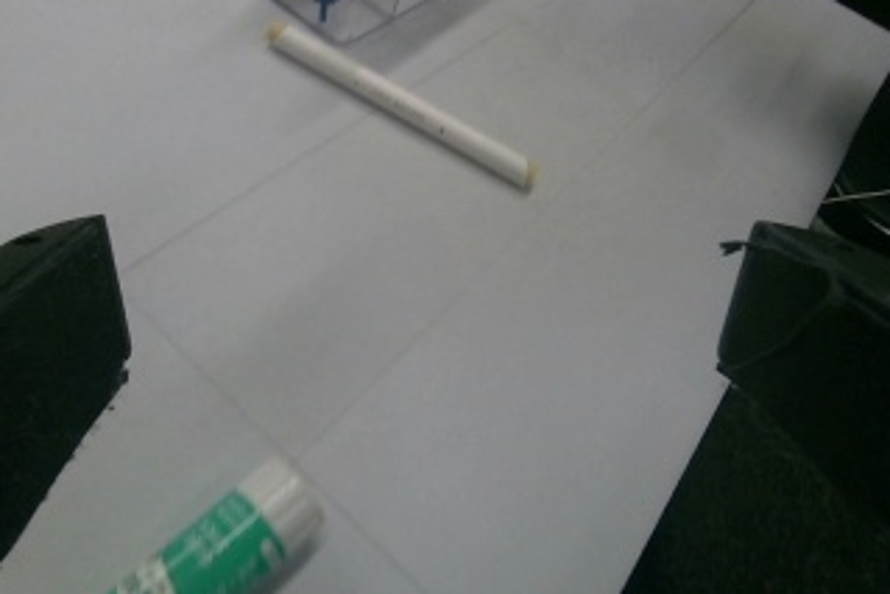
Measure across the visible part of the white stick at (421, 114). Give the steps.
Real span ~ 14.6 cm
Edges: (269, 28), (533, 178)
Span in the image = sqrt((533 - 269)**2 + (178 - 28)**2) = 304 px
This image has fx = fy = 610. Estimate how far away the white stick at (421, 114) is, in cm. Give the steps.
Distance from the camera = focal length * real span / span in the image = 610 * 14.6 / 304 = 29.3 cm
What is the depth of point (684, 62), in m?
0.382
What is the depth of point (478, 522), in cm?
20.0
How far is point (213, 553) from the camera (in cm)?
15.6
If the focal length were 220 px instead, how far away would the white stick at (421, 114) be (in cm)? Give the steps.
Distance from the camera = focal length * real span / span in the image = 220 * 14.6 / 304 = 10.6 cm
